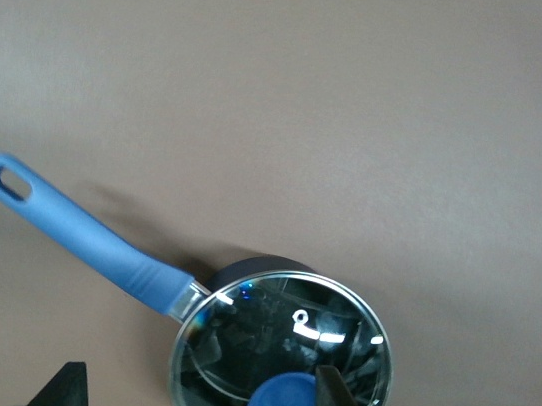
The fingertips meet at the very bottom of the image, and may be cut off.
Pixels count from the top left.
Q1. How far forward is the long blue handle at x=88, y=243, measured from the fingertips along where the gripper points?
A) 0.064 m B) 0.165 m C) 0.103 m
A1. C

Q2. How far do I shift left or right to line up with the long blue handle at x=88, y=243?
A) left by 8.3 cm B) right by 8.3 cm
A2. A

